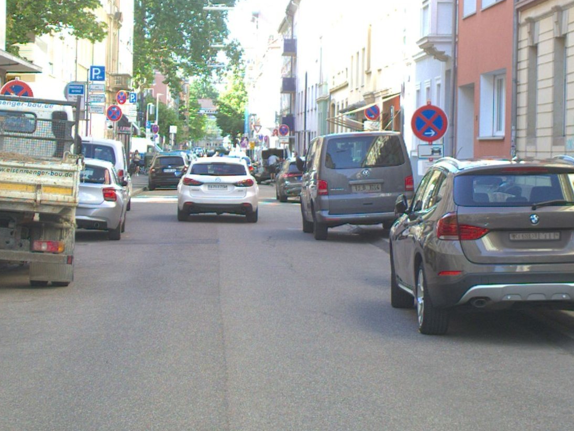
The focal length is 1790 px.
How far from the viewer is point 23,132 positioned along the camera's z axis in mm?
23396

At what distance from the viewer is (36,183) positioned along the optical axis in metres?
19.1

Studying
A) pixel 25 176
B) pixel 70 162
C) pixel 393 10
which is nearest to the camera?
pixel 25 176

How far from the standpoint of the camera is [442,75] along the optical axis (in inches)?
1972

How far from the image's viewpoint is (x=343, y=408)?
11058 millimetres

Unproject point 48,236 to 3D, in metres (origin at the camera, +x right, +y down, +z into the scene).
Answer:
(-2.71, 0.23, 20.33)

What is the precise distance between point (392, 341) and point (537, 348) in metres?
1.22

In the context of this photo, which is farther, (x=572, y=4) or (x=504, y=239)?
(x=572, y=4)

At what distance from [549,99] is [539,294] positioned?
1940 centimetres

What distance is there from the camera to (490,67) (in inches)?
1563

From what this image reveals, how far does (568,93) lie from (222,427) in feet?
73.5

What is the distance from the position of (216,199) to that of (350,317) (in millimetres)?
22438

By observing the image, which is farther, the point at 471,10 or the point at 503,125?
the point at 471,10

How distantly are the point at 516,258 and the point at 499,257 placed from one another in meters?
0.14

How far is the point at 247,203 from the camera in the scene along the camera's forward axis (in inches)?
1553

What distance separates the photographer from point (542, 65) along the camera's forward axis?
34221 mm

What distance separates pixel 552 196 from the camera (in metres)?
15.1

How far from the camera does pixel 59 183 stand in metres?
19.1

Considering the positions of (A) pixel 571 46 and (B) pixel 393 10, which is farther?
(B) pixel 393 10

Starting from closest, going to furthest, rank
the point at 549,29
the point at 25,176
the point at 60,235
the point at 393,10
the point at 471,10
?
the point at 25,176
the point at 60,235
the point at 549,29
the point at 471,10
the point at 393,10

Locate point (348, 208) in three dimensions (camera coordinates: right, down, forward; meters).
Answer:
(1.11, -0.12, 32.67)

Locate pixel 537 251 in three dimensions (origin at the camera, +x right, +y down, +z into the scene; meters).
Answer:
(2.09, 0.30, 15.10)

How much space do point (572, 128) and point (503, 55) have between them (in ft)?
23.4
